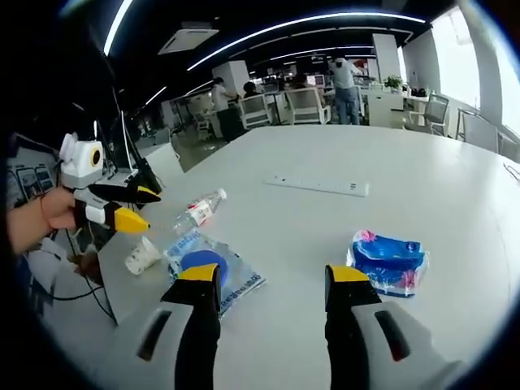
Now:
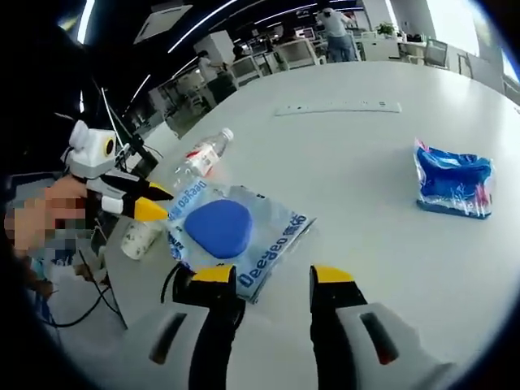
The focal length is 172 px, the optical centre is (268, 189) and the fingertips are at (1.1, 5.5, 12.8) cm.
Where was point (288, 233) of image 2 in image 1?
[247, 284]
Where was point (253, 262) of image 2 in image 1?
[224, 296]
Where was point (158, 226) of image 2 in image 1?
[158, 254]
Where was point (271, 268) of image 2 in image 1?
[232, 303]
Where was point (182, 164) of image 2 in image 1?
[183, 212]
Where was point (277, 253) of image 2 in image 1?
[238, 295]
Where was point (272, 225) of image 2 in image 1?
[239, 277]
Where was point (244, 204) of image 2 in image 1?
[224, 258]
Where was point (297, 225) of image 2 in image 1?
[255, 281]
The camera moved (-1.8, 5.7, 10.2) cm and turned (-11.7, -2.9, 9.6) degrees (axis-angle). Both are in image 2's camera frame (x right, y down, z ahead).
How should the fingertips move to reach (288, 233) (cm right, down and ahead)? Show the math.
In image 1: (247, 284)
Lens distortion: too large to triangulate
Depth by eye ≈ 15.5 cm
Right of the camera = (x − centre x) × depth / focal length = (288 − 268) × 15.5 / 172 = 1.8 cm
Down from the camera = (y − centre y) × depth / focal length = (233 − 189) × 15.5 / 172 = 4.0 cm
From the fingertips = (right, down, depth) − fingertips = (1.8, 4.0, 15.5) − (1.1, 5.5, 12.8) = (0.7, -1.5, 2.7) cm
Between the fingers? no
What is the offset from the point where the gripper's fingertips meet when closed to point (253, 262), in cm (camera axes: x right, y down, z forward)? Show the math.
In image 1: (224, 296)
Lens distortion: too large to triangulate
Depth by eye ≈ 13.8 cm
Right of the camera ≈ -1.3 cm
Down from the camera ≈ 6.3 cm
From the fingertips = (right, down, depth) − fingertips = (-1.3, 6.3, 13.8) − (1.1, 5.5, 12.8) = (-2.4, 0.8, 1.0) cm
Between the fingers? maybe
